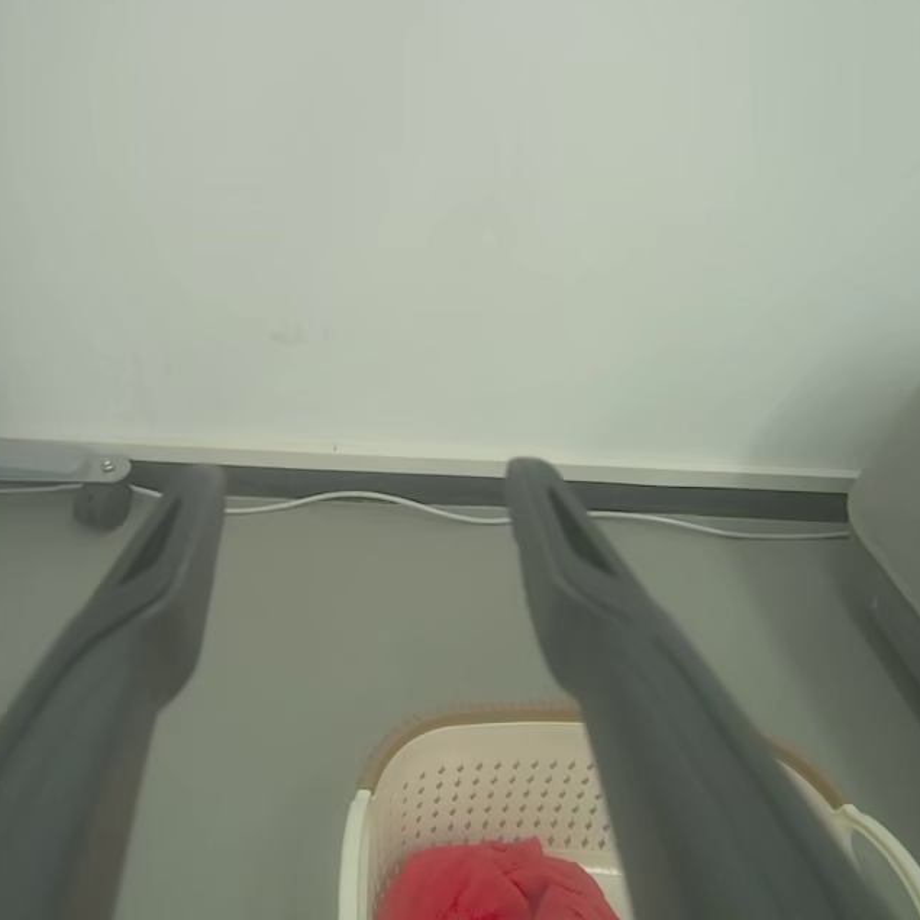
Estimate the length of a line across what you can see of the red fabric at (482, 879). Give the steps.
Actual size ≈ 13.5 cm
Edge pixels: (396, 879), (591, 879)
Apparent size = 591 - 396 = 195 px
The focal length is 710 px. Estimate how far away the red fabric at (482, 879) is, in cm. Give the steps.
Distance from the camera = focal length * actual size / apparent size = 710 * 13.5 / 195 = 49.2 cm
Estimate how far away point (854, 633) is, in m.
0.734
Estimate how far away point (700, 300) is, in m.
0.720
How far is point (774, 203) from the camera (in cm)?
65.9
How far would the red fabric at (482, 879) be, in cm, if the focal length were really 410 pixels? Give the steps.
Distance from the camera = focal length * actual size / apparent size = 410 * 13.5 / 195 = 28.4 cm
